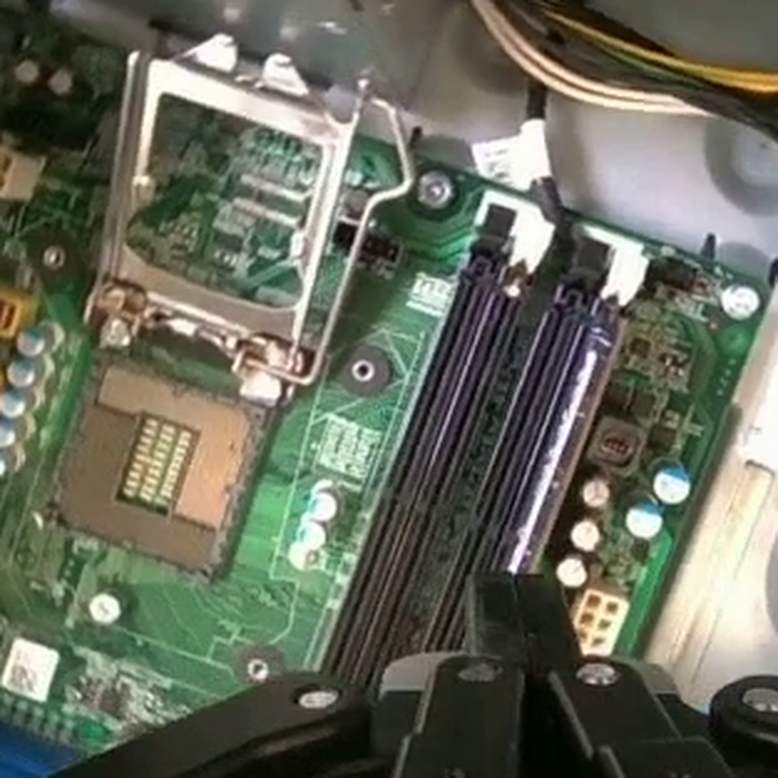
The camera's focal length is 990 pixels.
[request] Grasp planning: width of the square processor socket at (160,451)?
[reply] About 0.042 metres.
[request] How far back from the lens is the green motherboard?
[reply] About 0.228 metres.
[request] how far is the square processor socket at (160,451) from the green motherboard at (28,513) in real life
[reply] About 0.035 metres.
